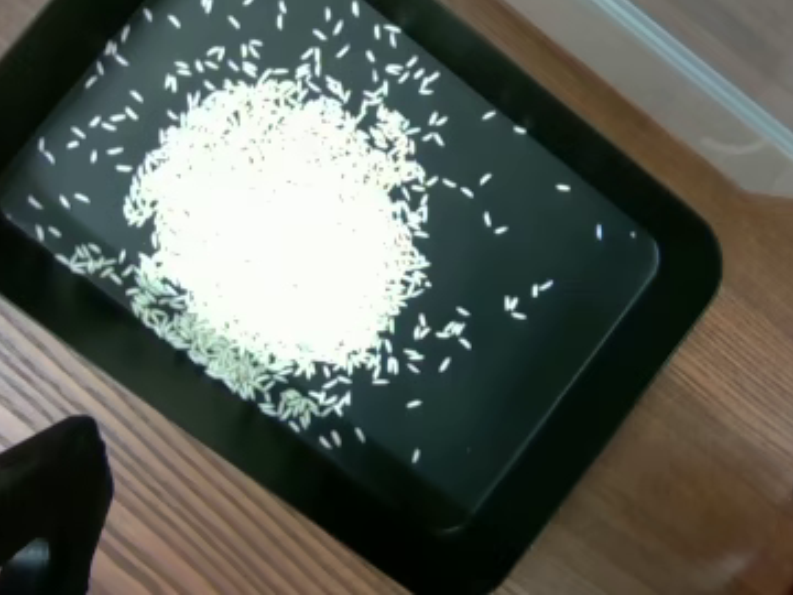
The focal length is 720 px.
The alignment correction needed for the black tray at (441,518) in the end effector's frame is 8 mm left and 192 mm down.
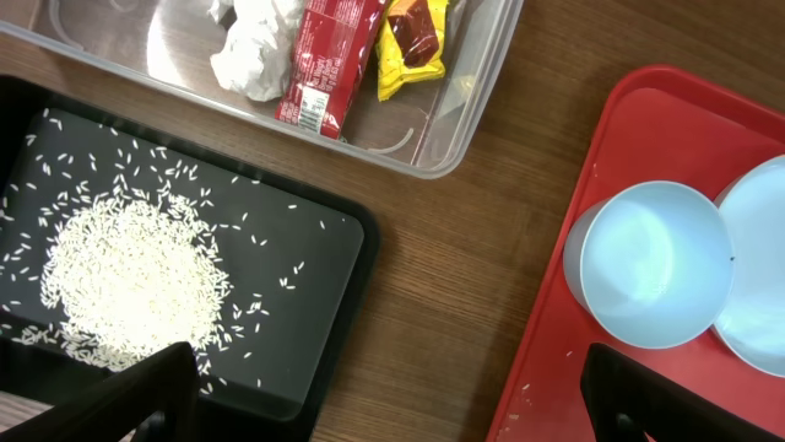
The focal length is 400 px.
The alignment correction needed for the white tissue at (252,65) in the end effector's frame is 85 mm left and 52 mm up.
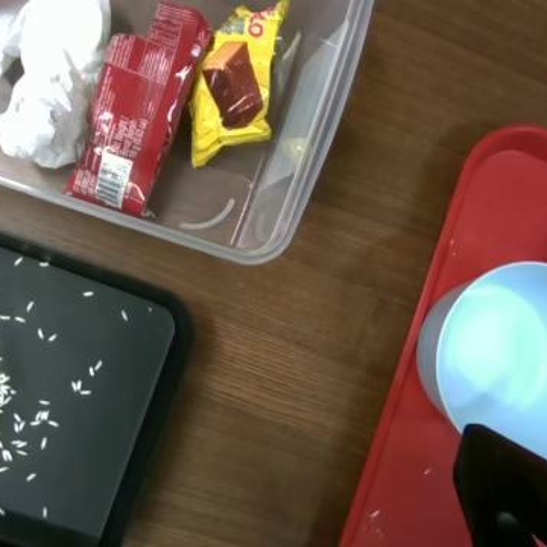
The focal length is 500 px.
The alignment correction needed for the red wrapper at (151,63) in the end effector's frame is 37 mm left and 58 mm up.
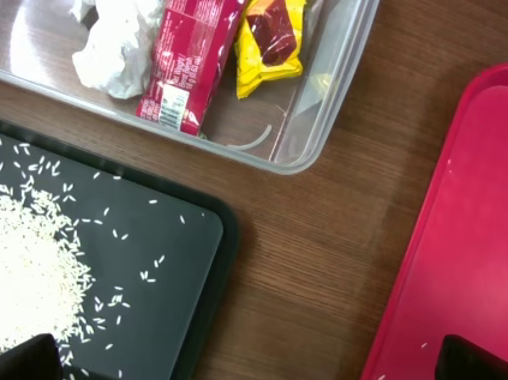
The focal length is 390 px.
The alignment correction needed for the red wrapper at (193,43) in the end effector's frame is 37 mm left and 62 mm up.
